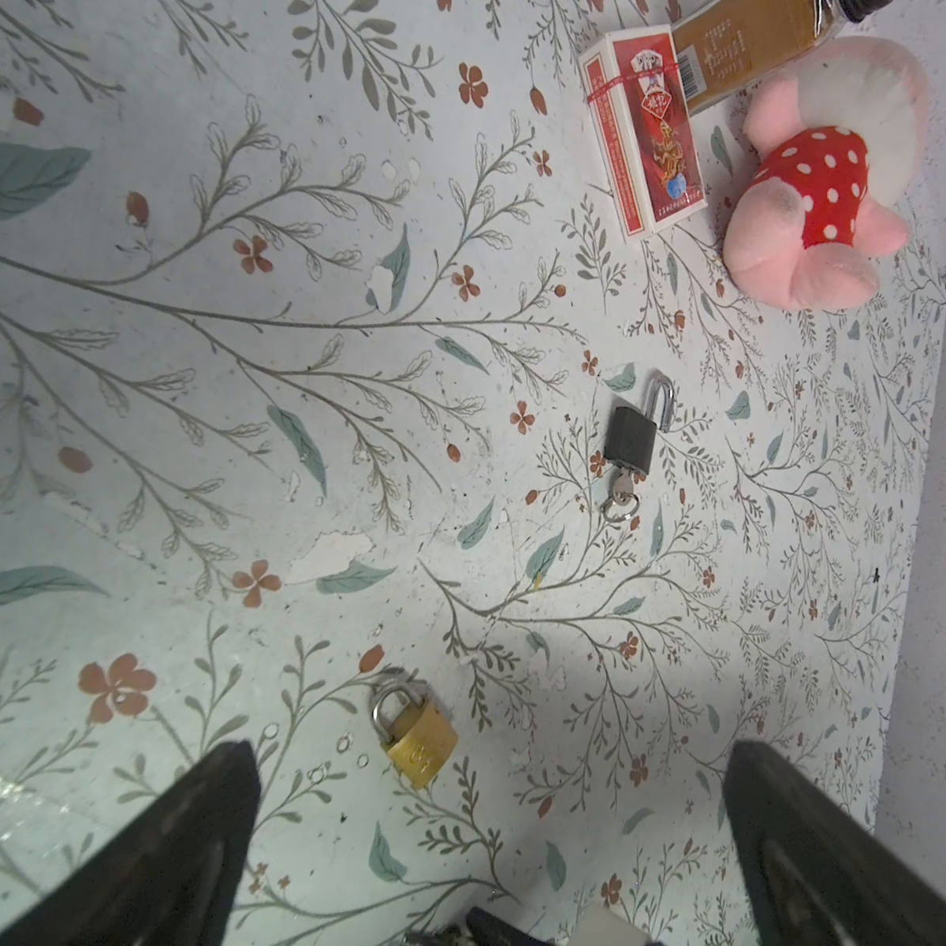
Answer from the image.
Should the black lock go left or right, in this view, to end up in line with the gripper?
Left

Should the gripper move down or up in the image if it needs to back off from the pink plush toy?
Down

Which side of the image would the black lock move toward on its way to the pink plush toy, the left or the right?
Right

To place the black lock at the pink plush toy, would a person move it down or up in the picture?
Up

